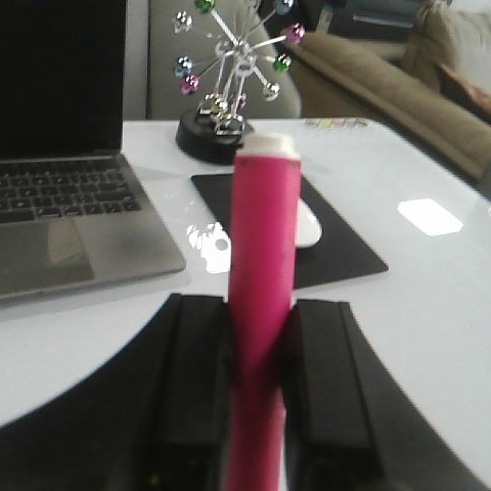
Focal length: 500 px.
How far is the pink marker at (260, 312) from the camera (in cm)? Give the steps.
Physical size ≈ 1.2 cm
Edge pixels: (230, 311), (287, 314)
Size in pixels = √((287 - 230)² + (314 - 311)²) = 57 px
Distance from the camera = focal length · physical size / size in pixels = 500 · 1.2 / 57 = 10.5 cm
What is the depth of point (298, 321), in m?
0.104
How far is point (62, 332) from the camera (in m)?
0.383
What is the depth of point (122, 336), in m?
0.394
